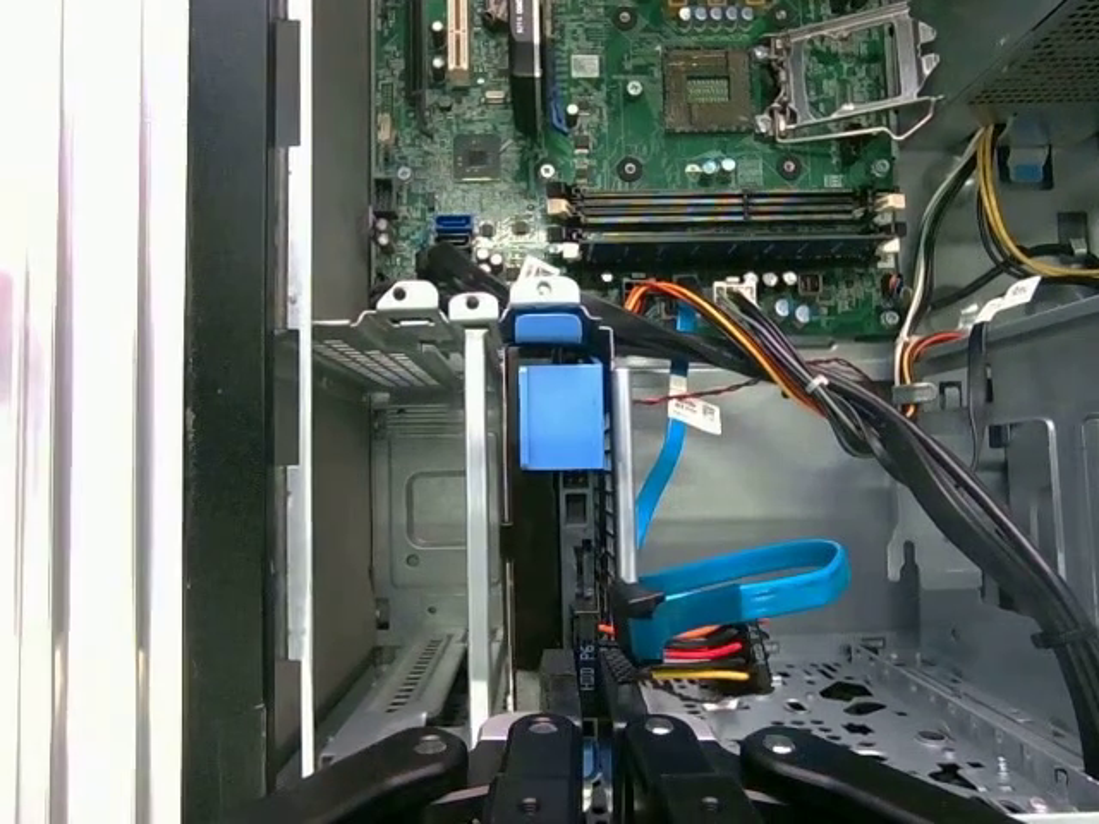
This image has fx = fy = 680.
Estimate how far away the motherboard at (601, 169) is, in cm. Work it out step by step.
Actual size ≈ 24.1 cm
Endpoints: (376, 169), (892, 169)
Size in pixels = 892 − 376 = 516 px
Depth = focal length × actual size / size in pixels = 680 × 24.1 / 516 = 31.8 cm
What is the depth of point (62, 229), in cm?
33.3
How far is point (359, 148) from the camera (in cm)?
28.9
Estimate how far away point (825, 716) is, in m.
0.248
